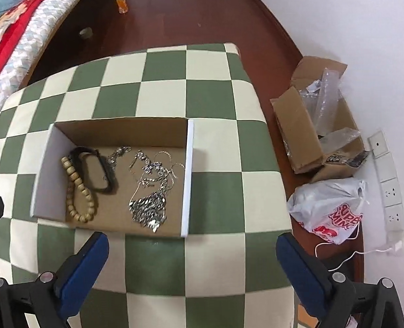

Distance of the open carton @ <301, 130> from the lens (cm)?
63.6 cm

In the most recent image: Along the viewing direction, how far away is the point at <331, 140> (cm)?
66.9 cm

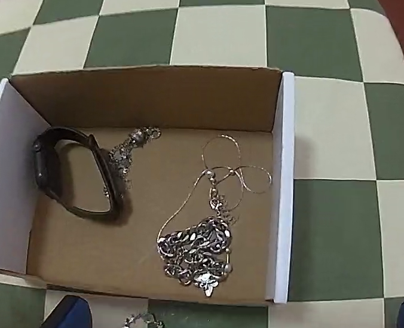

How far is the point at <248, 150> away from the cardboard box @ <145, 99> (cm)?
7.8 cm

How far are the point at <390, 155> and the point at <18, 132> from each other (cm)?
26.2 cm

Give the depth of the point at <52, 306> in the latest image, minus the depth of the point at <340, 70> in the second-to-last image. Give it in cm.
-36.7 cm

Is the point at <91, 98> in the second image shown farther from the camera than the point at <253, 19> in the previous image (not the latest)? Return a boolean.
false

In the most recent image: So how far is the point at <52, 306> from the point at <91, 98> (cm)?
14.3 cm

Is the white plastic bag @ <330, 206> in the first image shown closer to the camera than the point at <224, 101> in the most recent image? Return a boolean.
false

